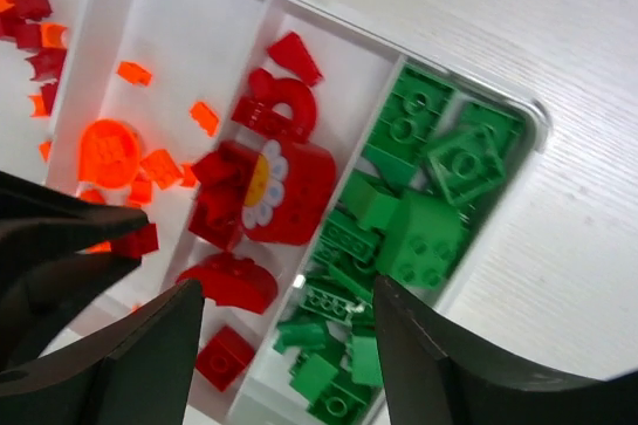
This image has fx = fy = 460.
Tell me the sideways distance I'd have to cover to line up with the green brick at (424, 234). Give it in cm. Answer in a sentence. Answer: My estimate is 6.8 cm to the right.
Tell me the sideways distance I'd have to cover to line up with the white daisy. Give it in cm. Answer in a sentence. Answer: My estimate is 1.5 cm to the left.
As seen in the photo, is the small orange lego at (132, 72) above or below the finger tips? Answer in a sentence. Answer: The small orange lego at (132, 72) appears above the finger tips in the photo.
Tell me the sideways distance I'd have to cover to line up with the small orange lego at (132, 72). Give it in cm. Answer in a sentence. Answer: My estimate is 10.3 cm to the left.
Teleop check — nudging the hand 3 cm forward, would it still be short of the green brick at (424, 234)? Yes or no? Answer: Yes
